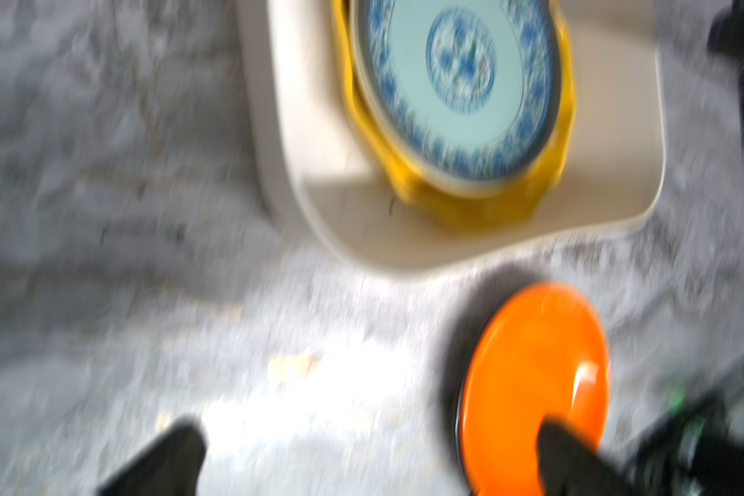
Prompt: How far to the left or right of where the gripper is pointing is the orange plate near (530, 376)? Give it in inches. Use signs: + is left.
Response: -4.9

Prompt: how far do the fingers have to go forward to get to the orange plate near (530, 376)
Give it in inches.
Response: 5.3

